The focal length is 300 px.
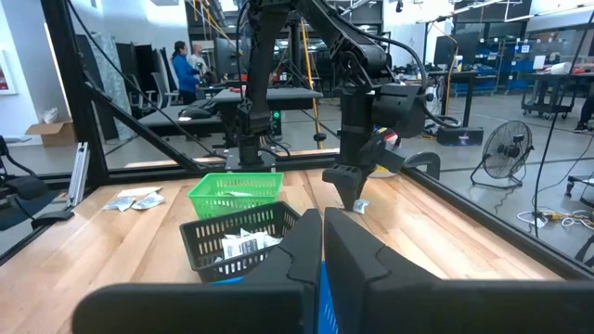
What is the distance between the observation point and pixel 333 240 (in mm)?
84

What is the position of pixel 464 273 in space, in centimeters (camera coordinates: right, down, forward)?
(21.3, 13.3, 37.5)

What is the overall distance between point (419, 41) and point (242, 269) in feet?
14.175

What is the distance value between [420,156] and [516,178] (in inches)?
89.15

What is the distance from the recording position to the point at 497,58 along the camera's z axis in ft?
13.812

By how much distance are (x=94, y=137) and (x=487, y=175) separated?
2.781m

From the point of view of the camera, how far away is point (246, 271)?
348mm

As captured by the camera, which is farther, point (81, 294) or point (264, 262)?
point (81, 294)

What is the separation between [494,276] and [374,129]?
0.265m

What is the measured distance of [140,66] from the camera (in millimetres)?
3875

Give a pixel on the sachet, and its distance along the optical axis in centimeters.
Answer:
[360,206], 54.7 centimeters

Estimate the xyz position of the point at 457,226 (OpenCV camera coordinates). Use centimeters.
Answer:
(26.0, 9.5, 48.1)

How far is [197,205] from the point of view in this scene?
1.648 ft

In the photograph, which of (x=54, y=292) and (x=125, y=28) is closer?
(x=54, y=292)

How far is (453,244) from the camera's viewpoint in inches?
17.11

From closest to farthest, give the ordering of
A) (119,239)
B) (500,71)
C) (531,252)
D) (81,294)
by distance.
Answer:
(81,294) → (531,252) → (119,239) → (500,71)

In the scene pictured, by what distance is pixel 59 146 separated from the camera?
3.870m

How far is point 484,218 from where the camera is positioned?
1.578ft
